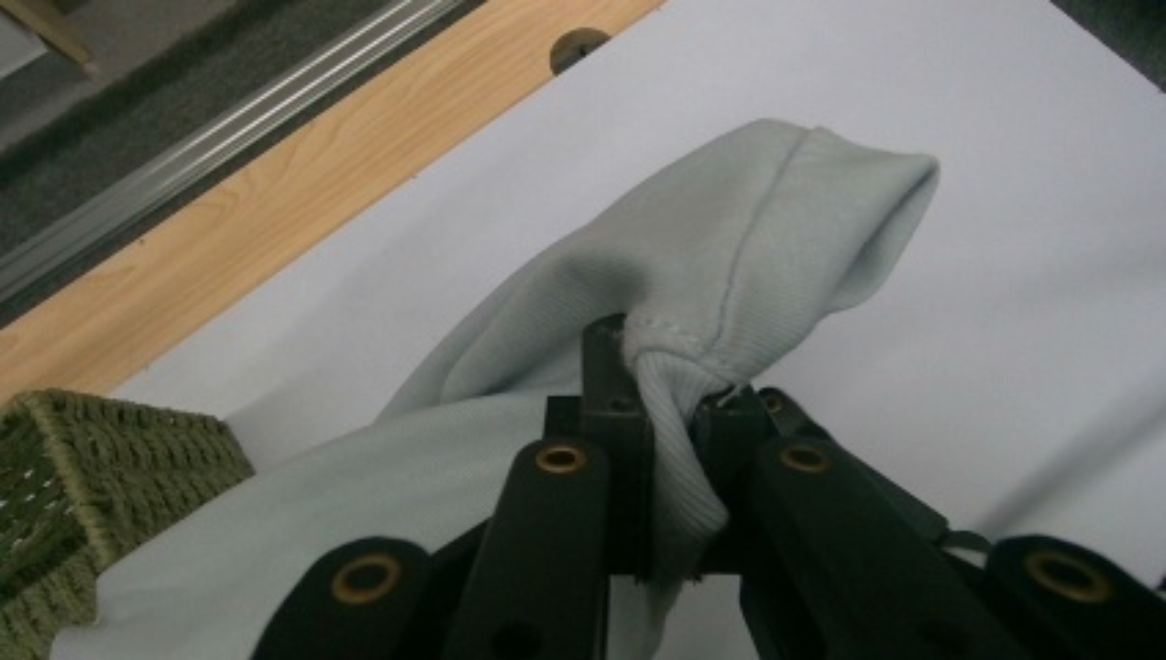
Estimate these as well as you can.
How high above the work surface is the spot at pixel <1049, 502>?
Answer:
0.0 centimetres
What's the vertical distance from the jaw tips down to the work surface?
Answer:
22.7 centimetres
